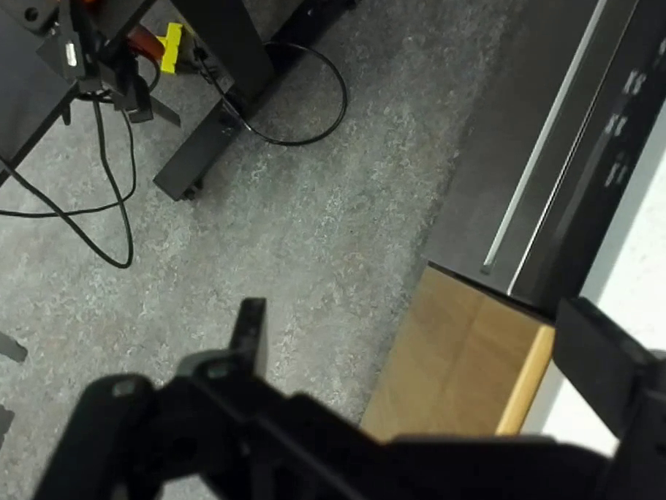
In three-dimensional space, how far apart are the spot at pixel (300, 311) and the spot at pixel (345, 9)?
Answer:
approx. 651 mm
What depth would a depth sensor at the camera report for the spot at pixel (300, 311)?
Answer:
approx. 1190 mm
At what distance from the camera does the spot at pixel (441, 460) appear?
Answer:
approx. 91 mm
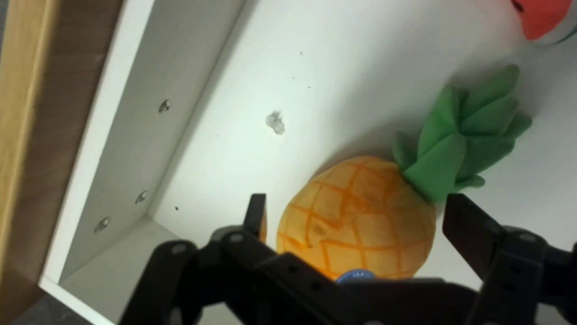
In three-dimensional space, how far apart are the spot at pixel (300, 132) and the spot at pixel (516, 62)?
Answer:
approx. 136 mm
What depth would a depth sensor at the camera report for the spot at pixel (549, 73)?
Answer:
approx. 187 mm
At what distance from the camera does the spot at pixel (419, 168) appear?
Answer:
approx. 187 mm
